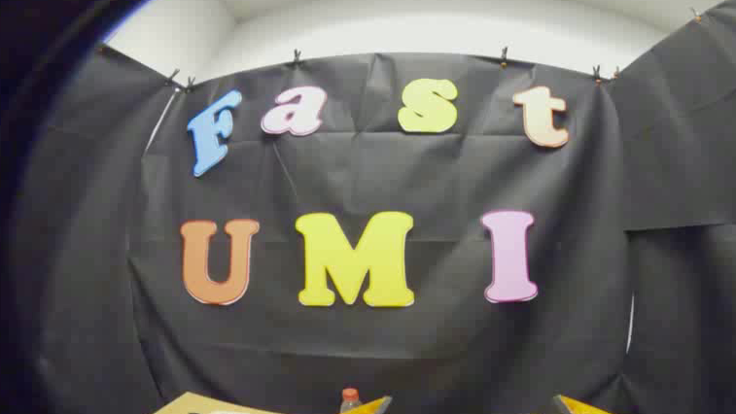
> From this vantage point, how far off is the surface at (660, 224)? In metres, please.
approximately 0.583 m
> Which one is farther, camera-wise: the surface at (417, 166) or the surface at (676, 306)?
the surface at (417, 166)
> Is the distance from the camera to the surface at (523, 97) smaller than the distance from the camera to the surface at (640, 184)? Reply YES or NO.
NO
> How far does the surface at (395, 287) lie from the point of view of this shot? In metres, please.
approximately 0.879 m
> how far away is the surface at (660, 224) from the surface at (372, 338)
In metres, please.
approximately 0.936 m
